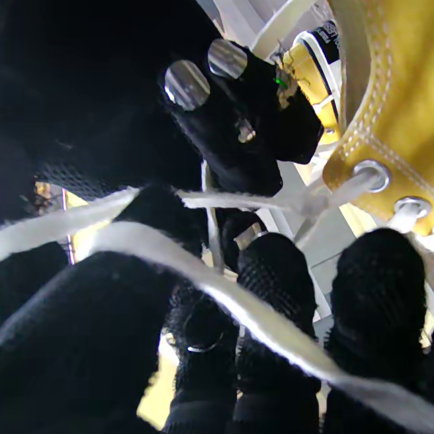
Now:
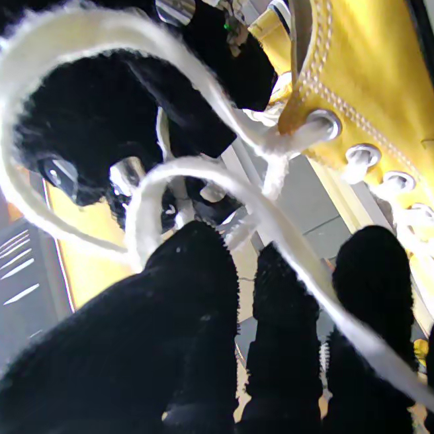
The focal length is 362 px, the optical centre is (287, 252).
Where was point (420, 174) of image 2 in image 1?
out of view
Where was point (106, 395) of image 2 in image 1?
on the gripper
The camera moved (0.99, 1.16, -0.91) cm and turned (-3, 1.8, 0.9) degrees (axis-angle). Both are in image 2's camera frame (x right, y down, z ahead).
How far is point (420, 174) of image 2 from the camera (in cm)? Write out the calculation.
Match in image 1: out of view, so can't triangulate
Depth by eye ≈ 11.6 cm
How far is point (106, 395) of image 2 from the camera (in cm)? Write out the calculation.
Match in image 1: it moves with the camera, so can't triangulate
Depth by eye ≈ 5.8 cm
